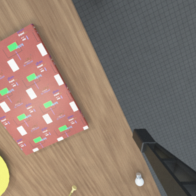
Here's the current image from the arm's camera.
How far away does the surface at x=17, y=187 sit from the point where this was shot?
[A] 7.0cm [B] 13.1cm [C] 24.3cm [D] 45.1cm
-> [D] 45.1cm
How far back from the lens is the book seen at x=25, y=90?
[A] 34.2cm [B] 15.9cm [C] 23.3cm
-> [A] 34.2cm
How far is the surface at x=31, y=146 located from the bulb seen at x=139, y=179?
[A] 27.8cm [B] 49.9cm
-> [A] 27.8cm
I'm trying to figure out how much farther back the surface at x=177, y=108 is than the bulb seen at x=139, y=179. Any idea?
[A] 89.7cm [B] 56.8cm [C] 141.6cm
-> [A] 89.7cm
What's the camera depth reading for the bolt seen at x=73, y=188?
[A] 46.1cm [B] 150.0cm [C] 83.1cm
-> [A] 46.1cm
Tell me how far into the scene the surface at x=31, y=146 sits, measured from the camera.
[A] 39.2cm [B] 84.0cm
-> [A] 39.2cm
